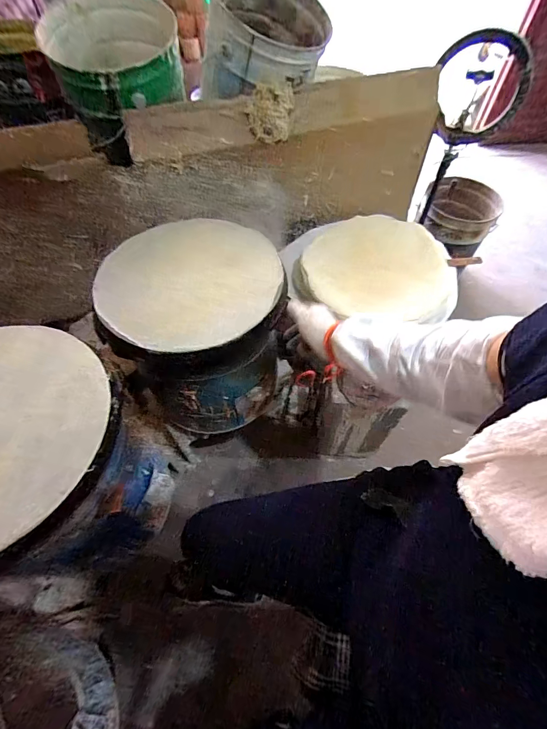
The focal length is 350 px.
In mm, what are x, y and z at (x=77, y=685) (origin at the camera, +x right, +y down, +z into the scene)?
(-324, 531, 583)

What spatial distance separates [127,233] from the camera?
105.8 centimetres

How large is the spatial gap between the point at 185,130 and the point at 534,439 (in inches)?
37.48

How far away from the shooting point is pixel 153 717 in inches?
34.27

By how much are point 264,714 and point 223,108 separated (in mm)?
1431

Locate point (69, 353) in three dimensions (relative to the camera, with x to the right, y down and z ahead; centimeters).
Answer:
(-34.8, -1.9, 60.3)

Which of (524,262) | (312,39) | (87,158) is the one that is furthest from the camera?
(524,262)

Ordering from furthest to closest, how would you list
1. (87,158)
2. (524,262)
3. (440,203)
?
1. (524,262)
2. (440,203)
3. (87,158)

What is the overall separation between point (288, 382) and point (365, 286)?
1.265 feet

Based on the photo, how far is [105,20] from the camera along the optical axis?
89.6cm

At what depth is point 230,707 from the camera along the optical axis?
33.36 inches

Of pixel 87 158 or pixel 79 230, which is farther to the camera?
pixel 79 230

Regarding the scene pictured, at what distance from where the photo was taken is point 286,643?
0.89 m

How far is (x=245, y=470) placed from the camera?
3.921ft

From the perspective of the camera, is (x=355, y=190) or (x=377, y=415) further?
(x=355, y=190)

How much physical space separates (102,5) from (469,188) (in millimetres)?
1358

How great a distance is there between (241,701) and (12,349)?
0.95 metres

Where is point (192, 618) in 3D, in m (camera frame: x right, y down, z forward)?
(-0.226, 0.709, 0.987)

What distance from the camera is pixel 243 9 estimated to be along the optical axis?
3.015 ft

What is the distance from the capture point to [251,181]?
98.0 cm

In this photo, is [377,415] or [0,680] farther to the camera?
[377,415]

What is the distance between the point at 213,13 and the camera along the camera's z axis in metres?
0.79

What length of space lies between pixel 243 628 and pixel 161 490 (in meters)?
0.50
